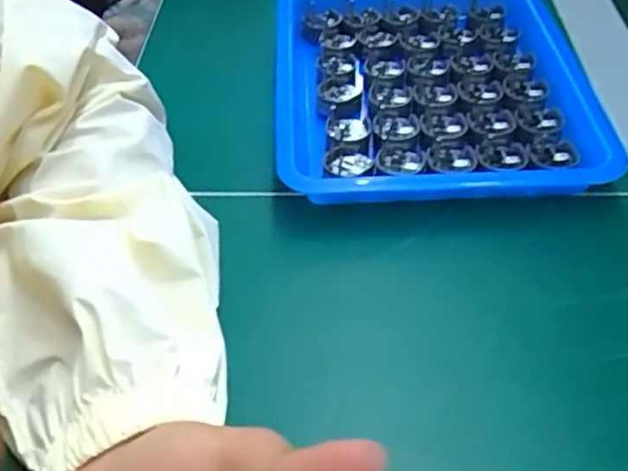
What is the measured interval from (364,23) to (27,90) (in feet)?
0.83

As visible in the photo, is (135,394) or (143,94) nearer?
(135,394)

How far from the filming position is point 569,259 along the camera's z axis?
33.0 centimetres

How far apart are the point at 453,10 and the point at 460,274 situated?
8.68 inches

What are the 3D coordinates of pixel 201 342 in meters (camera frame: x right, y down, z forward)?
(-0.043, 0.041, 0.257)

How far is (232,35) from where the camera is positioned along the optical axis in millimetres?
605

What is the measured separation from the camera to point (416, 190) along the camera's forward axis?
1.119ft

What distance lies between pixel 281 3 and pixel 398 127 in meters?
0.14

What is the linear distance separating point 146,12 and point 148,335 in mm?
516

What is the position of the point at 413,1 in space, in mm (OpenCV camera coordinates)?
(70, -165, 475)

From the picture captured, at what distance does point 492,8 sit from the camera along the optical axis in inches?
18.46

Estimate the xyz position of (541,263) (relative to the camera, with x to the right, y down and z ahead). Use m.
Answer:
(0.109, 0.013, 0.333)

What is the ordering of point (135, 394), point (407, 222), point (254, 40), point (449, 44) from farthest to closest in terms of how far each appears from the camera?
point (254, 40)
point (449, 44)
point (407, 222)
point (135, 394)

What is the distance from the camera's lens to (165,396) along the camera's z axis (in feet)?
0.78

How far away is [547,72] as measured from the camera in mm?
411

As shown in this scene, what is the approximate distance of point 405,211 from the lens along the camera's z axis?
0.36 metres

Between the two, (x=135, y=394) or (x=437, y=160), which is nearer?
(x=135, y=394)

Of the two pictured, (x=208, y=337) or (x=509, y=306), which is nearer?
(x=208, y=337)

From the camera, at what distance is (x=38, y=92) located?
11.20 inches

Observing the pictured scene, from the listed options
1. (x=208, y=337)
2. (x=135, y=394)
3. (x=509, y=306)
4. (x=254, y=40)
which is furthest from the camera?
(x=254, y=40)

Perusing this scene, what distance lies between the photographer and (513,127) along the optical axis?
15.06 inches

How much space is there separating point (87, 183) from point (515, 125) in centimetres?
23.5
